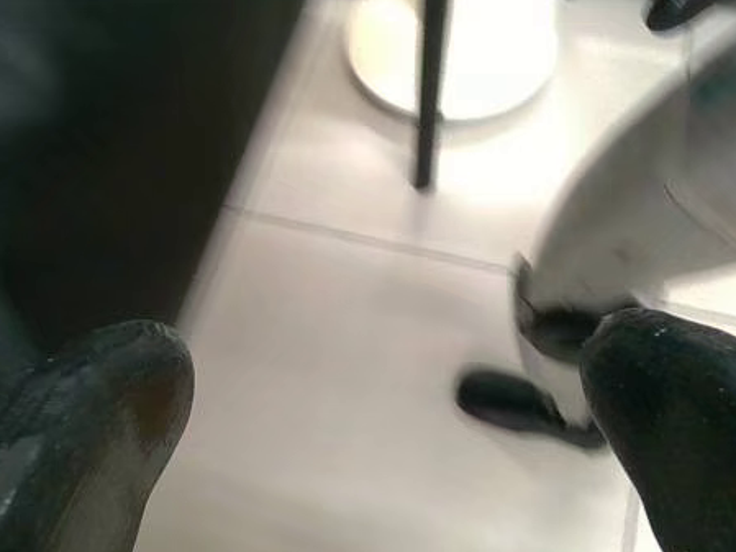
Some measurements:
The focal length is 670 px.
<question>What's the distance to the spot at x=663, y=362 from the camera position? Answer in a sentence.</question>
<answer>By my estimate, the spot at x=663, y=362 is 85 mm from the camera.</answer>
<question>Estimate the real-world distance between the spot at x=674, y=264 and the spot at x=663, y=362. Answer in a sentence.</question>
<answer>The distance from the spot at x=674, y=264 to the spot at x=663, y=362 is 274 mm.</answer>
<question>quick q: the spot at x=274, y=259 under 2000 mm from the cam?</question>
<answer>yes</answer>
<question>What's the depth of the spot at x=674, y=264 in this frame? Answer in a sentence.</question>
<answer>Along the camera's viewing axis, the spot at x=674, y=264 is 335 mm out.</answer>
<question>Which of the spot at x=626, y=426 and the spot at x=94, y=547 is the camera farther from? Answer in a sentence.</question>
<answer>Between the spot at x=626, y=426 and the spot at x=94, y=547, the object deeper in the scene is the spot at x=626, y=426.</answer>
